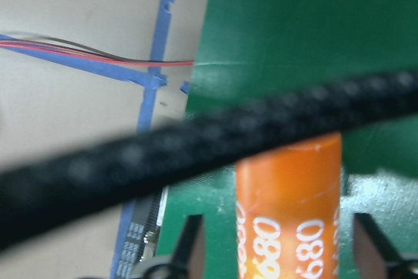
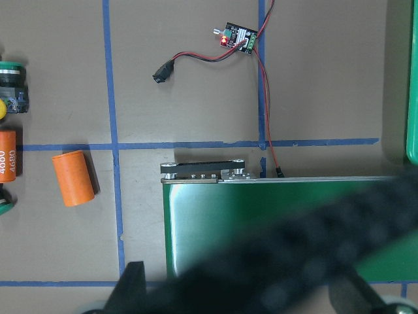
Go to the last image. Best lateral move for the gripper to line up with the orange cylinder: left.
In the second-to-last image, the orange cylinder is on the right.
